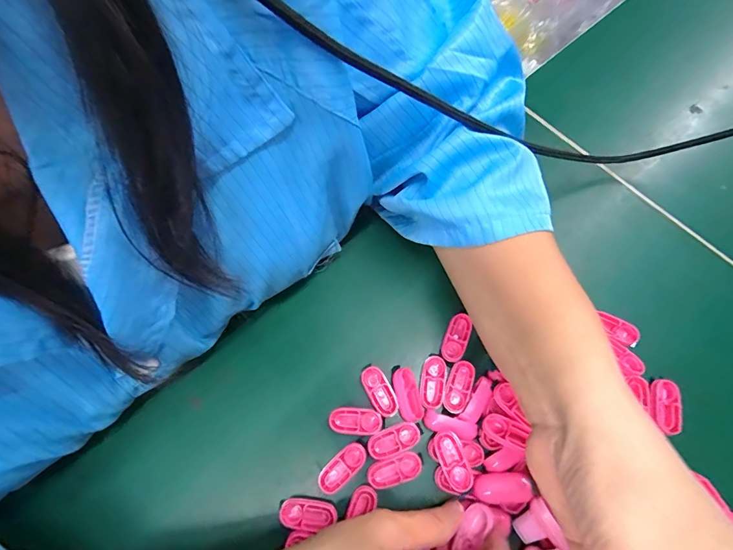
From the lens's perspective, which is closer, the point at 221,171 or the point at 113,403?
the point at 221,171

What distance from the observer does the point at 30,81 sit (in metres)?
0.129

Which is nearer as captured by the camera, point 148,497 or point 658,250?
point 148,497

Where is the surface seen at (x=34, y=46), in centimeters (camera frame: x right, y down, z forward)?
(-10.9, -7.5, 12.3)

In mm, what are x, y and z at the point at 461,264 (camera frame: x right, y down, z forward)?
(57, -7, 227)

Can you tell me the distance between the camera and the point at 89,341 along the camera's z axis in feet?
0.622

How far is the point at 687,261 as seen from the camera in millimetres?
305

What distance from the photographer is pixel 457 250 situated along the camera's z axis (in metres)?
0.226

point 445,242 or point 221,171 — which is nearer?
point 221,171

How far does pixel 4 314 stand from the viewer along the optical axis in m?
0.166

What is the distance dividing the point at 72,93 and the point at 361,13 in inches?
5.05

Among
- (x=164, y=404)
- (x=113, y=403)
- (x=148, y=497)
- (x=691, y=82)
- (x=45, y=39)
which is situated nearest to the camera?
(x=45, y=39)

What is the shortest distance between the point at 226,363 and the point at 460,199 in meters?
0.245

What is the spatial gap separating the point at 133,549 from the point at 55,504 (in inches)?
2.18

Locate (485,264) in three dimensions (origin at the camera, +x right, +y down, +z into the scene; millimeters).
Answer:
(66, -6, 209)

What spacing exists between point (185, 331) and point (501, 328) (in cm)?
18.1

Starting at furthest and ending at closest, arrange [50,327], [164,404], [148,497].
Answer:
[164,404], [148,497], [50,327]

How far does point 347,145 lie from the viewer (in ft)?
0.660

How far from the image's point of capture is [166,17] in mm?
140

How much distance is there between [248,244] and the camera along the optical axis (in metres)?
0.209

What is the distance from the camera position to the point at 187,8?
142 millimetres

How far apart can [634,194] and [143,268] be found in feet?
1.161
